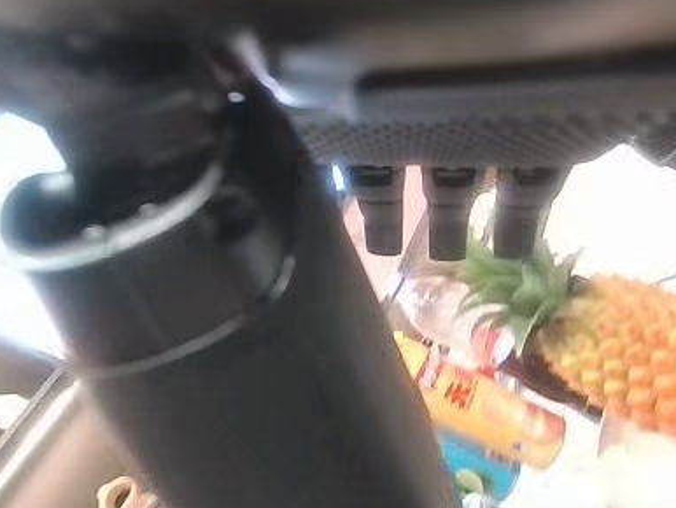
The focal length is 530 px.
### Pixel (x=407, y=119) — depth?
2.4 inches or so.

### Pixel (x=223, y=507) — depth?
2.8 inches or so.

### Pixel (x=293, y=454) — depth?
2.7 inches or so.

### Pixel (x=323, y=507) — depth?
2.9 inches or so.

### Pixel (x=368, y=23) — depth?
2.0 inches or so.

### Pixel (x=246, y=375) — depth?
2.5 inches or so.

